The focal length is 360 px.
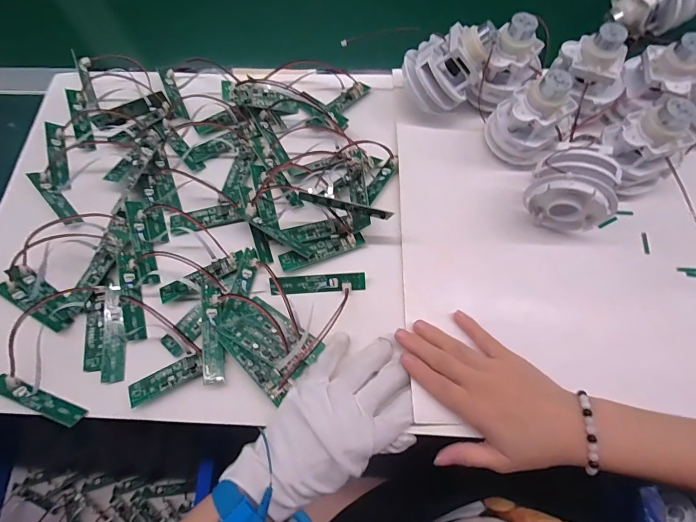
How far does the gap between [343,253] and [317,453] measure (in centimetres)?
17.0

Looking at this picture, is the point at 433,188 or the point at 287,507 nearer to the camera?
the point at 287,507

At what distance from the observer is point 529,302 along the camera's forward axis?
0.378 m

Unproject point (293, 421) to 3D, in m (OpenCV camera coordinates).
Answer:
(-0.042, 0.124, 0.280)

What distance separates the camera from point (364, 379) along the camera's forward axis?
30.3cm

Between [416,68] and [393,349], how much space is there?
0.873 ft

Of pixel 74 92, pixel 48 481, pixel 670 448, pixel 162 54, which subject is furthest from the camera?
pixel 162 54

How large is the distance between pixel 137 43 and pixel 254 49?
0.315 metres

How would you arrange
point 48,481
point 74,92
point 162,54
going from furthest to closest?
1. point 162,54
2. point 48,481
3. point 74,92

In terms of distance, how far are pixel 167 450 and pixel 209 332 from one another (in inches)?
17.25

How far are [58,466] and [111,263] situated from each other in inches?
20.12

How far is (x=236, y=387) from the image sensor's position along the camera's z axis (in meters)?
0.311

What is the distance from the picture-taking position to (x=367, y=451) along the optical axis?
0.273 meters

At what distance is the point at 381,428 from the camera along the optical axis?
28.8 centimetres

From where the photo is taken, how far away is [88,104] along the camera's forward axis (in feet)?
1.355

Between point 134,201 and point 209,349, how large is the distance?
0.580 feet

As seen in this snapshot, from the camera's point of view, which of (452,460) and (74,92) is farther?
(74,92)

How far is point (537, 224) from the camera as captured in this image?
0.356 meters

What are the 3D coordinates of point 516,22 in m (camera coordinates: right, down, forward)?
(0.155, -0.219, 0.340)

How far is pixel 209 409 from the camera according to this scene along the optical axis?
1.009ft

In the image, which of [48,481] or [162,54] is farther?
[162,54]

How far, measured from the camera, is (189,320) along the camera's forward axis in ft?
1.071

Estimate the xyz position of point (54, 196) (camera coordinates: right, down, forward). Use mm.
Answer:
(-305, -67, 372)
